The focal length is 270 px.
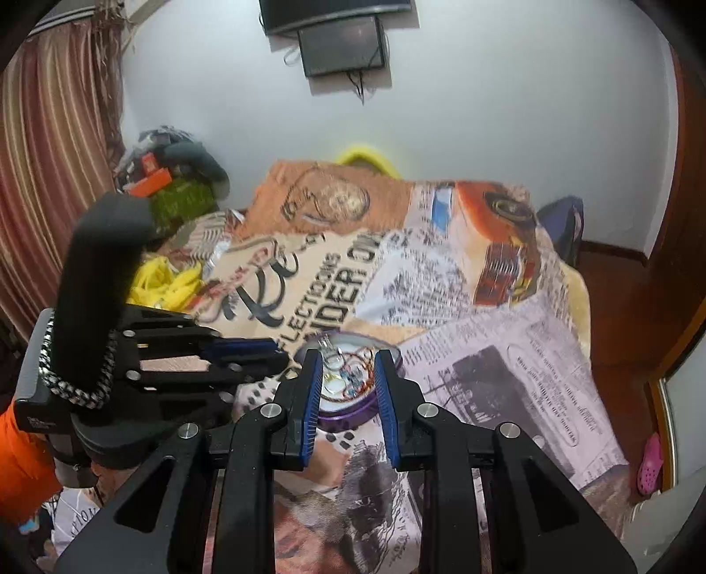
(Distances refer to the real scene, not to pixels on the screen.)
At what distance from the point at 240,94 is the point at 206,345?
1.64 meters

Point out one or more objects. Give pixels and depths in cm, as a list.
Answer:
- bed (508, 353): 24.7 cm
- purple tin (353, 409): 21.2 cm

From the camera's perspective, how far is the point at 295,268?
407 mm

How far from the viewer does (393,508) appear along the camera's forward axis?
0.511ft

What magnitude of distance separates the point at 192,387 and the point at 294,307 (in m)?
0.24

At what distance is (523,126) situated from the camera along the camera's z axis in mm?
950

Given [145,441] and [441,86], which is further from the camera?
[441,86]

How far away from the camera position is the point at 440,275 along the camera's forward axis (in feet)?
1.23

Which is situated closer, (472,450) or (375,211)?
(472,450)

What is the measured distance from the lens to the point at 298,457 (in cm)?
6.5

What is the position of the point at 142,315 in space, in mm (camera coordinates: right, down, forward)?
(-139, 16, 150)

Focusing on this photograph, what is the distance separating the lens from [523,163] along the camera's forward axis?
1.08 m

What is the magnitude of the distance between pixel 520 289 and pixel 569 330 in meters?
0.10

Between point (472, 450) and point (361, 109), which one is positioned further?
point (361, 109)

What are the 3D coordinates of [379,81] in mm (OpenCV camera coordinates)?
(172, -1018, 1027)

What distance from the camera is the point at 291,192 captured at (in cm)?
65.3

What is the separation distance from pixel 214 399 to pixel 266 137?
1606mm

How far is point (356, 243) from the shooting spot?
0.42m
